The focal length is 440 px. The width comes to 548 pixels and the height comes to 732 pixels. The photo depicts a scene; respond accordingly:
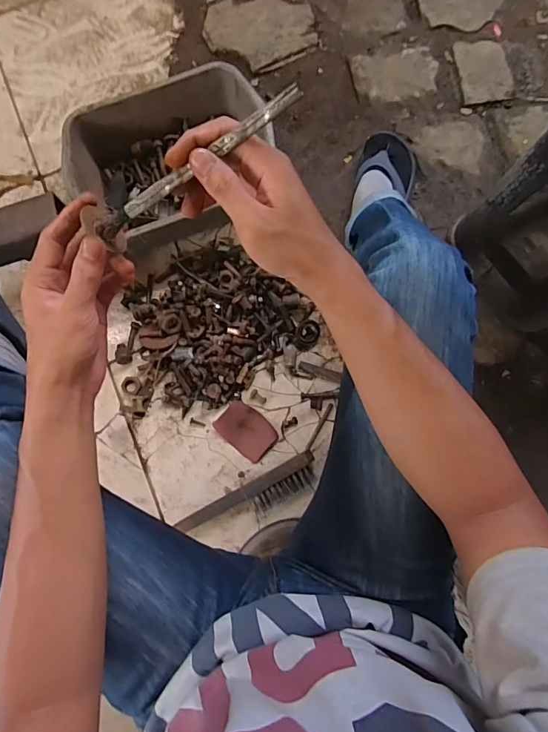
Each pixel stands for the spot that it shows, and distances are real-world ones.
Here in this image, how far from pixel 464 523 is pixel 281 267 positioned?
0.759 ft

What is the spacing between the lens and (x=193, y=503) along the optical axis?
73.5cm

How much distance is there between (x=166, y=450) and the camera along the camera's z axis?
0.754 metres

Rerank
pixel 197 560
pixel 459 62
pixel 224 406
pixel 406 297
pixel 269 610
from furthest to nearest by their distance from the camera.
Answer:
1. pixel 459 62
2. pixel 224 406
3. pixel 197 560
4. pixel 269 610
5. pixel 406 297

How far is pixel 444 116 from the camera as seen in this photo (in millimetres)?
826

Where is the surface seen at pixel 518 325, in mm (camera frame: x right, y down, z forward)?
(424, -70, 757)

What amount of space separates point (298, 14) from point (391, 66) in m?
0.217

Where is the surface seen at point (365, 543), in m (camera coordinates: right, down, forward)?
(0.087, 0.168, 0.414)

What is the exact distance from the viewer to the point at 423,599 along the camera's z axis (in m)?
0.419

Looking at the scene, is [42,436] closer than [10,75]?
Yes

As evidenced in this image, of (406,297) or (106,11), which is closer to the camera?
(406,297)

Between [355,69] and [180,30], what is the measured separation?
37.2cm

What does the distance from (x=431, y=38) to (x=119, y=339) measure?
2.753ft

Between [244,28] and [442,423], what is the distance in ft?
3.011

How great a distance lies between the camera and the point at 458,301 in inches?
14.32

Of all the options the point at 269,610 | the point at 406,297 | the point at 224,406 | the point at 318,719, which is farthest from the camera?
the point at 224,406

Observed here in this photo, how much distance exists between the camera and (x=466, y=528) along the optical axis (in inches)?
12.74

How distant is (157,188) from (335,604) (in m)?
0.379

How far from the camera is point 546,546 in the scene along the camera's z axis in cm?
29.3

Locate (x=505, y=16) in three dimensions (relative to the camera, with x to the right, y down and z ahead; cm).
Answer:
(45.0, -67.8, 85.0)

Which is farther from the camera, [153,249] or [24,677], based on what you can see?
[153,249]

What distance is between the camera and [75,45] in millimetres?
911

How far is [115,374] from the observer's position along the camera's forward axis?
2.557ft
